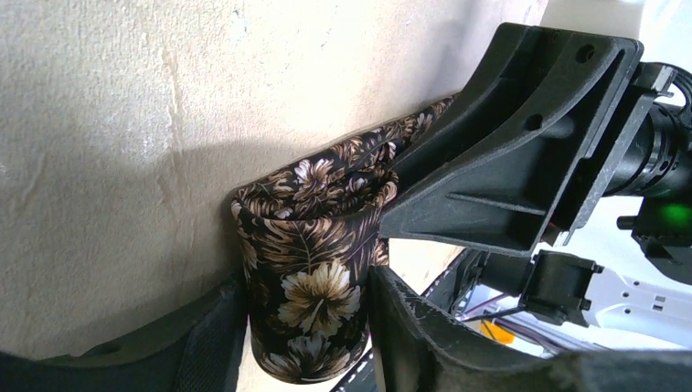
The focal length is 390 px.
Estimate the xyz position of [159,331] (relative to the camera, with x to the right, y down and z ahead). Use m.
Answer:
(-0.041, 0.029, 0.083)

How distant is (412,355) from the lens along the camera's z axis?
0.254ft

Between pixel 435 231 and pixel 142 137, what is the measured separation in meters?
0.126

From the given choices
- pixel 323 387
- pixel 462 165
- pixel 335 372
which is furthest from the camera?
pixel 323 387

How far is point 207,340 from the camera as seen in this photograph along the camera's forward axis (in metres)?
0.089

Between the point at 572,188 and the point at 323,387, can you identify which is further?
the point at 323,387

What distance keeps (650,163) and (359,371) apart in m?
0.231

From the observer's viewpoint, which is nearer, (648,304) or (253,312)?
(253,312)

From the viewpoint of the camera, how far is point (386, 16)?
0.174m

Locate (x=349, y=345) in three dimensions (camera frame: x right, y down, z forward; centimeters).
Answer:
(0.1, 5.1, 13.3)

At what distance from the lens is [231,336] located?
0.109m

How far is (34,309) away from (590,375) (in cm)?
10.9

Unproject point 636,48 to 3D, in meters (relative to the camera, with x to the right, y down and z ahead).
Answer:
(0.114, -0.058, 0.157)

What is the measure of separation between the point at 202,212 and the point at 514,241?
145mm

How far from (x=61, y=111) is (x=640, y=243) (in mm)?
309

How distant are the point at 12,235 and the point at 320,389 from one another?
0.217m

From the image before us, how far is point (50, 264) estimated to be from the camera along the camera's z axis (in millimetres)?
88

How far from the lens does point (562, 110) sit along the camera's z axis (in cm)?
15.8

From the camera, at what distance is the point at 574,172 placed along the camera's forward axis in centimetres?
18.4

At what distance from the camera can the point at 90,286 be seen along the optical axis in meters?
0.098

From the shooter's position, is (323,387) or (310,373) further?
(323,387)

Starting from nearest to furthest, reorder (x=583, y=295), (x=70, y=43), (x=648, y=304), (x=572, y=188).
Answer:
1. (x=70, y=43)
2. (x=572, y=188)
3. (x=648, y=304)
4. (x=583, y=295)

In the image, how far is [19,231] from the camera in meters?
0.081
